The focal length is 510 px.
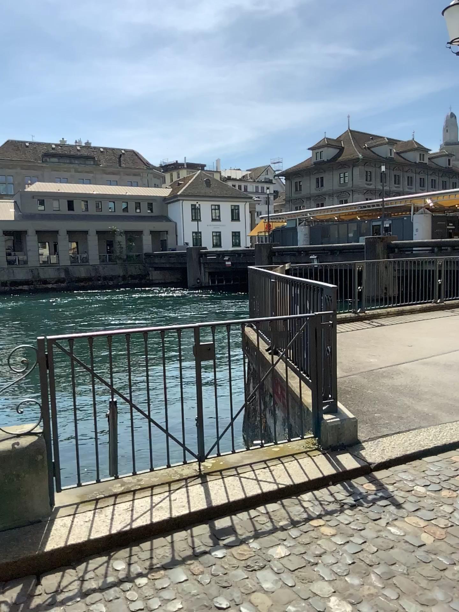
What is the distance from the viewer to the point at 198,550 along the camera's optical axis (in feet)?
8.69

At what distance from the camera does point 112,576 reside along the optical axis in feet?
8.16

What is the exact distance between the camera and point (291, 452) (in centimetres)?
377

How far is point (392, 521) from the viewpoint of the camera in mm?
2783

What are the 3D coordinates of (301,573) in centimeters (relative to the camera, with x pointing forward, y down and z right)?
(239, 127, 33)

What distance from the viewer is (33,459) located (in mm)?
2945

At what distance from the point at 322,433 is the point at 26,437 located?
212cm

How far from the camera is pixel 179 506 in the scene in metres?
3.10

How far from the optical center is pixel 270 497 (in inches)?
125

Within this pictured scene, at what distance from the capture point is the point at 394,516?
9.28ft

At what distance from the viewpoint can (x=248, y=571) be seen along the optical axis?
8.00 ft

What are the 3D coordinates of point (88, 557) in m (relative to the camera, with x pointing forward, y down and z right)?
(2.67, 1.33, -0.75)

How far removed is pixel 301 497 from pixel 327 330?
1.37m

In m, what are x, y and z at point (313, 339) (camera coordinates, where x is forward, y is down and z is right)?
(3.99, 0.28, 0.65)
